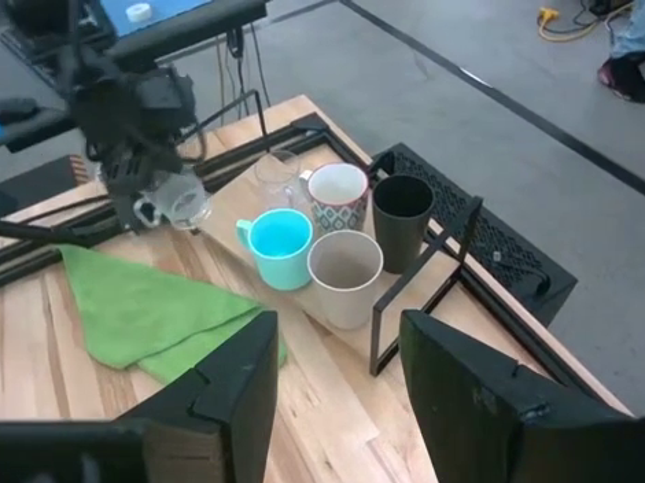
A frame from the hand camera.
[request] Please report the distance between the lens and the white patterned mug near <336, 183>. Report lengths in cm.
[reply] 62.3 centimetres
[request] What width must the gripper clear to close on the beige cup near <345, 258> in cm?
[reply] 7.6 centimetres
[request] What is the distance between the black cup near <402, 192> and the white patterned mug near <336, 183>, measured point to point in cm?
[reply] 9.3 centimetres
